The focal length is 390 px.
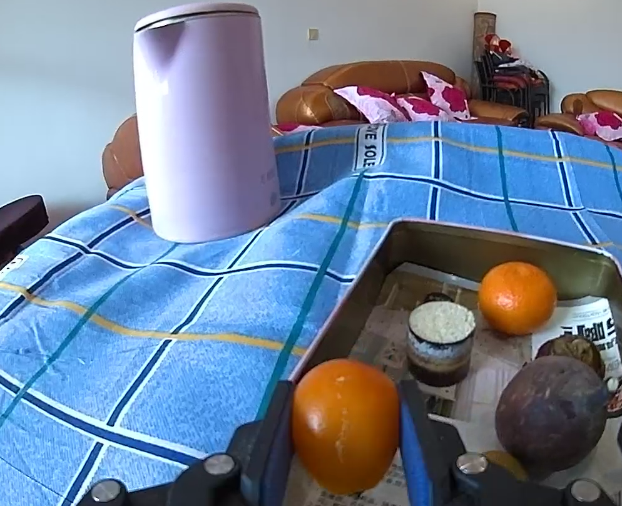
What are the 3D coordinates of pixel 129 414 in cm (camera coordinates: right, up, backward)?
(-9.8, -8.1, -17.2)

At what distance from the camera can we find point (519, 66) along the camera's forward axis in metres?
3.146

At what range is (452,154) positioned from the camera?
0.397 metres

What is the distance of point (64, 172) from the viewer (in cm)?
173.4

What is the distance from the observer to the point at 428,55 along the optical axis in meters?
3.281

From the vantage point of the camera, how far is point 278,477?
82mm

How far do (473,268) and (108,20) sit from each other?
2.255 m

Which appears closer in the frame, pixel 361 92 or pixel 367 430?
pixel 367 430

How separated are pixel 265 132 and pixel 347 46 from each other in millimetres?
2802

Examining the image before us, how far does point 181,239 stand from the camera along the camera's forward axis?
0.351m

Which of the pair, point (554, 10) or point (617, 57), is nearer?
point (617, 57)

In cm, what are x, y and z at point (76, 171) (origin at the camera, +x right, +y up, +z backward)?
(-128.6, 47.2, -178.1)

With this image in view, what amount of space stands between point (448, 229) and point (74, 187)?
2124 mm

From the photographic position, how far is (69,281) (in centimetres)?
27.6

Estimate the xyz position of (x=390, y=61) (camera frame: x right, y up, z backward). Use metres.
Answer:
(0.597, 1.562, -2.768)

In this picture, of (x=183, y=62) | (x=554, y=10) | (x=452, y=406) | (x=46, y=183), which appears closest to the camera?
(x=452, y=406)

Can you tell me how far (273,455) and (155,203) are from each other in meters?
0.318

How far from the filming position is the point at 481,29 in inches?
141.67

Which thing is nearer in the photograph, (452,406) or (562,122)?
(452,406)

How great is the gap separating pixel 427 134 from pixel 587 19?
4244mm

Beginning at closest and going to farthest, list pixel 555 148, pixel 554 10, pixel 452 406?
pixel 452 406
pixel 555 148
pixel 554 10

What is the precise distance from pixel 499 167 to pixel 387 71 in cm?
269.0

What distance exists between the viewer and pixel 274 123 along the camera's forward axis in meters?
2.503
